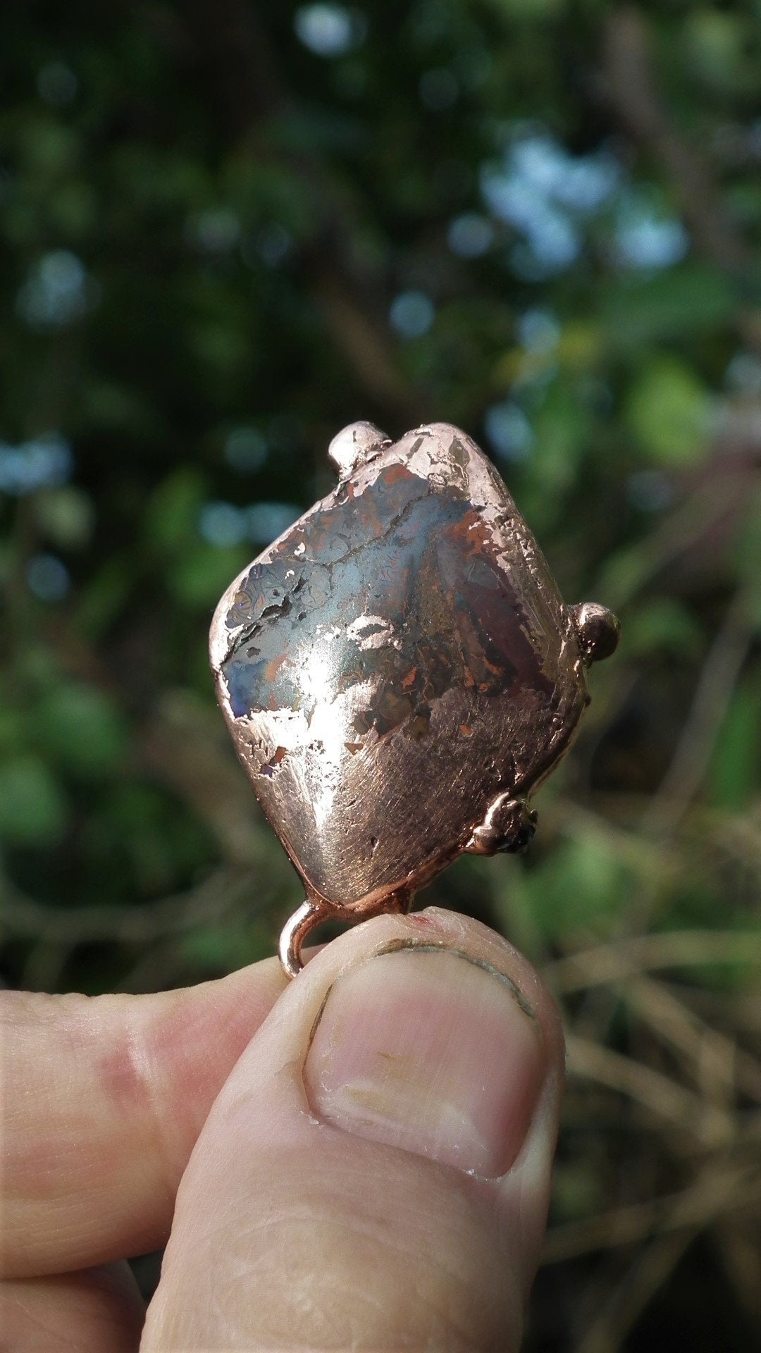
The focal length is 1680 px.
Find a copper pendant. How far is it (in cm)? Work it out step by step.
Position in the image: (401, 674)
Endpoints: (292, 974), (446, 426)
Apparent span = sqrt((446 - 292)^2 + (974 - 426)^2) = 569 px
Actual span: about 3.6 cm
Depth = focal length * actual span / apparent span = 1680 * 3.6 / 569 = 10.6 cm
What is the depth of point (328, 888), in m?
0.11
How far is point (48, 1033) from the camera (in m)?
0.12
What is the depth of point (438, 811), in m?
0.11
